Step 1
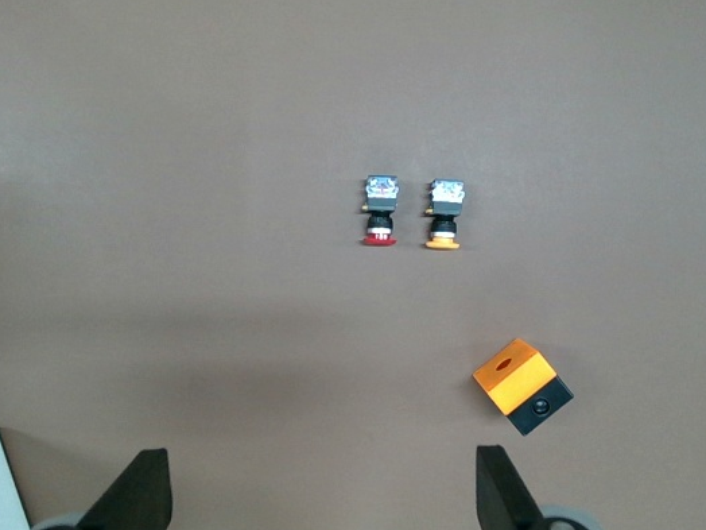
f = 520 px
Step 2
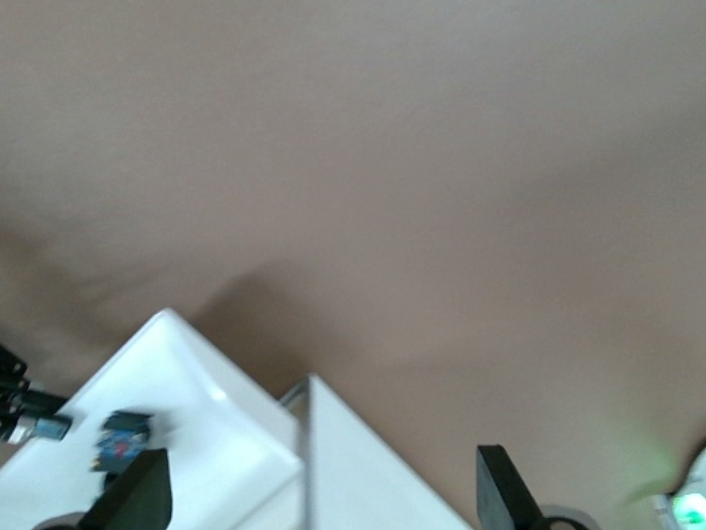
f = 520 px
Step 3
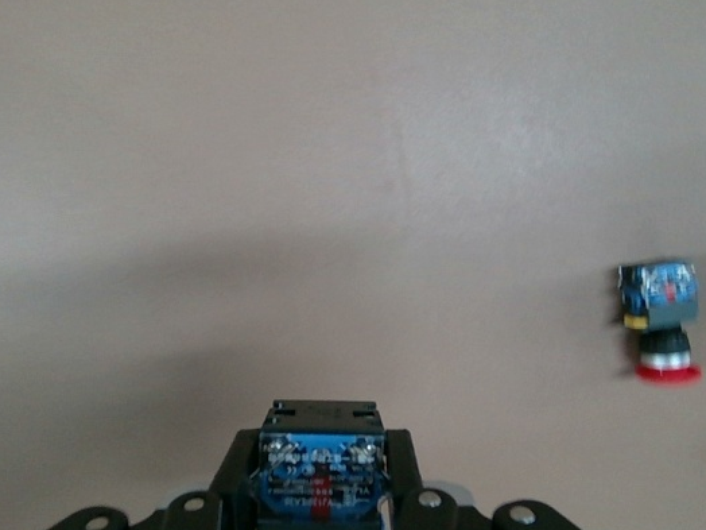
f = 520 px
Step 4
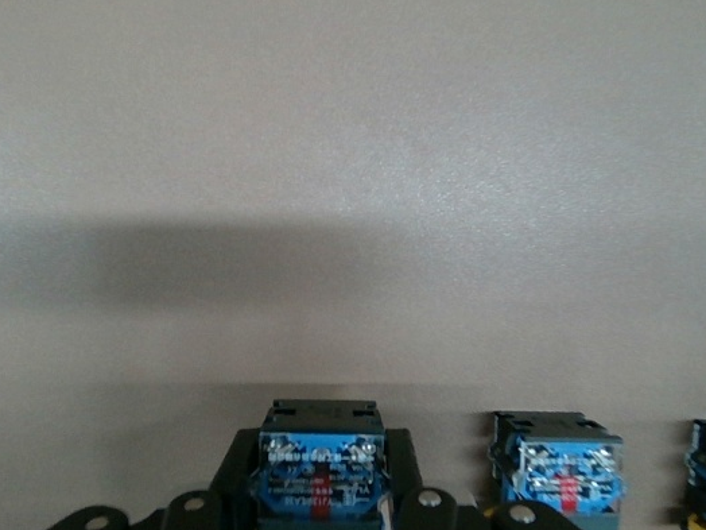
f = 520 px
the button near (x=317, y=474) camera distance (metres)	0.135
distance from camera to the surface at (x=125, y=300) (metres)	0.179
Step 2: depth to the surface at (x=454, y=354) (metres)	0.525
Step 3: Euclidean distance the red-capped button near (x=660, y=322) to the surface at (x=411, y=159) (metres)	0.184
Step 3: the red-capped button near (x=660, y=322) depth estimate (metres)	0.317
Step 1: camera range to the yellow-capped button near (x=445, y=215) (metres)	0.594
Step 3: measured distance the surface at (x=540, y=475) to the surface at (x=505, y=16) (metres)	0.303
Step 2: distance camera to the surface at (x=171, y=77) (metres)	0.441
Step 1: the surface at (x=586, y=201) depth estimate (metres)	0.614
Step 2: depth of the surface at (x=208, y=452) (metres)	0.442
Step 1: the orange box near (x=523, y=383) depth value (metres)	0.553
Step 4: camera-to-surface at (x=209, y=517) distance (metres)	0.111
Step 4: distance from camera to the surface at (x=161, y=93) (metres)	0.174
